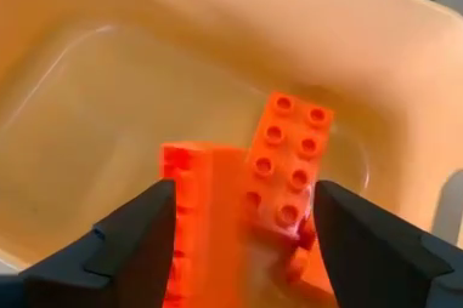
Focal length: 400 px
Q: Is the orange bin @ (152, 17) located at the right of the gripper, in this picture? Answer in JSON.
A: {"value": false}
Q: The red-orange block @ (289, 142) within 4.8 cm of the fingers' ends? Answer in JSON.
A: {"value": false}
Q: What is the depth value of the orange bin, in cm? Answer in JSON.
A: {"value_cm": 20}
